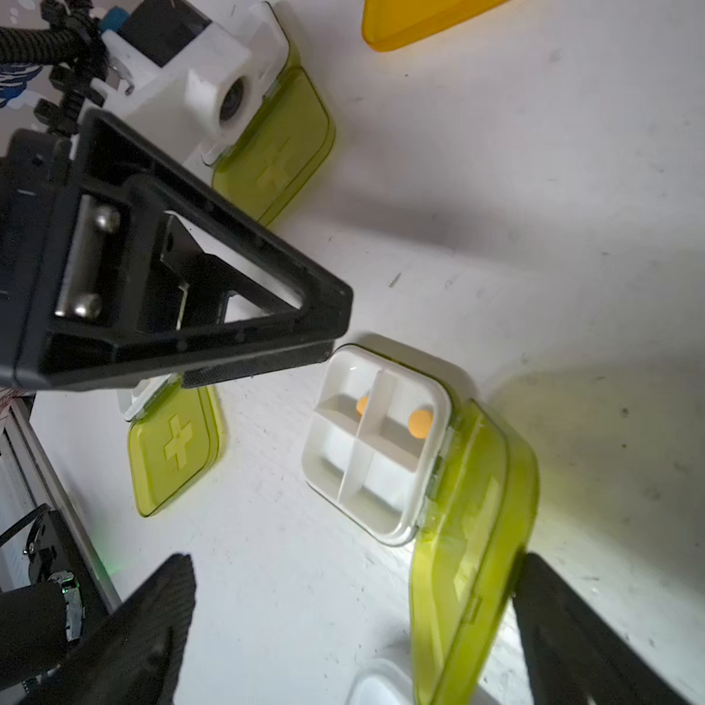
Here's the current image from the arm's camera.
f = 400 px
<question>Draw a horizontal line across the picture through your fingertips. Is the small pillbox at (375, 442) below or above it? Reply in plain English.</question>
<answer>In the picture, the small pillbox at (375, 442) is above the fingertips.</answer>
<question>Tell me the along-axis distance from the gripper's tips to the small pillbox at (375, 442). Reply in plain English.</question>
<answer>Projected onto the approach axis, the distance from the fingertips to the small pillbox at (375, 442) comes to 0.083 meters.</answer>
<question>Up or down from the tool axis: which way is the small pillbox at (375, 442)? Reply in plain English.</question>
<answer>In the gripper's frame, the vertical direction toward the small pillbox at (375, 442) is down.</answer>
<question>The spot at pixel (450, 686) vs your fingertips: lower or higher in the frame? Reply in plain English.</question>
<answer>In the frame, the spot at pixel (450, 686) appears lower than the fingertips.</answer>
